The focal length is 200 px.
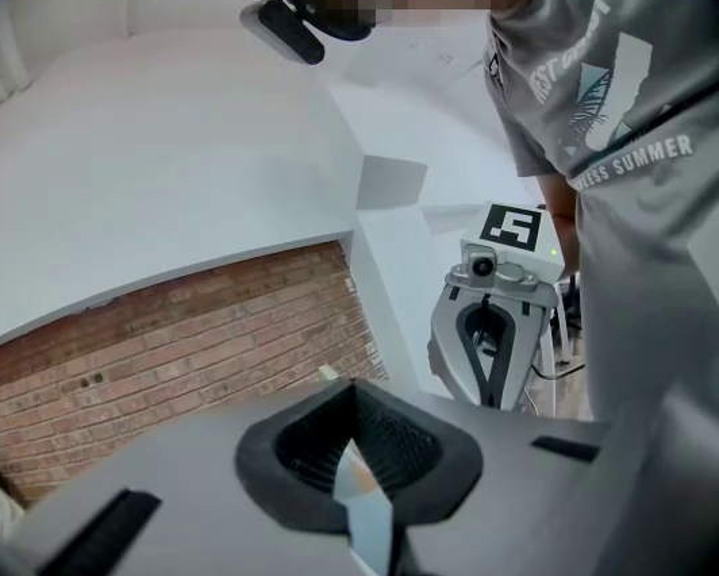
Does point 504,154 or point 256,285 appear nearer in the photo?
point 256,285

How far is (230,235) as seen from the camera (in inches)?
20.68

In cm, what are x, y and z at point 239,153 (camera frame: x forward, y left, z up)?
(56.1, 40.9, 46.4)

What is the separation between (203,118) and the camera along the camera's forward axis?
48.8 centimetres

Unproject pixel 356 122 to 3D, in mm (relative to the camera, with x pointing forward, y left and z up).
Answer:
(609, 7, 593)

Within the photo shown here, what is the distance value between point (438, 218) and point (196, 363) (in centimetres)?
143.6

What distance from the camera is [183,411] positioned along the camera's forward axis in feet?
1.50

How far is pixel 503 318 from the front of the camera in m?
0.15

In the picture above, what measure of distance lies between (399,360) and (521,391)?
0.73m

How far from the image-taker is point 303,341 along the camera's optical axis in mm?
717

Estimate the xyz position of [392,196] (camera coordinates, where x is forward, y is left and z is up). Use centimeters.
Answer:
(79.6, -13.9, 37.7)

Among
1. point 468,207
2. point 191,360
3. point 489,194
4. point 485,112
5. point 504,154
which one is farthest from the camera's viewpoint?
point 504,154

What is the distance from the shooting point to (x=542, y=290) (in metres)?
0.15

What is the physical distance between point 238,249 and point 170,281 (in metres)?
0.27

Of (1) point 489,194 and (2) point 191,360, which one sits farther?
(1) point 489,194

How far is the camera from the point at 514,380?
0.11 m

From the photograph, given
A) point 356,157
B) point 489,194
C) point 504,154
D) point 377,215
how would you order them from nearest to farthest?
point 356,157
point 377,215
point 489,194
point 504,154

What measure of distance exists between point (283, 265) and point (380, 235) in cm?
38.5

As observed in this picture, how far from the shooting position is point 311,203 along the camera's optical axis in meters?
0.68

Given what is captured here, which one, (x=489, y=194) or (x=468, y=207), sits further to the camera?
(x=489, y=194)

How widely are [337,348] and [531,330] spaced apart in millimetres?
717

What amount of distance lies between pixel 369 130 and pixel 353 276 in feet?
1.90

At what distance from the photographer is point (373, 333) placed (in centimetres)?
87.5
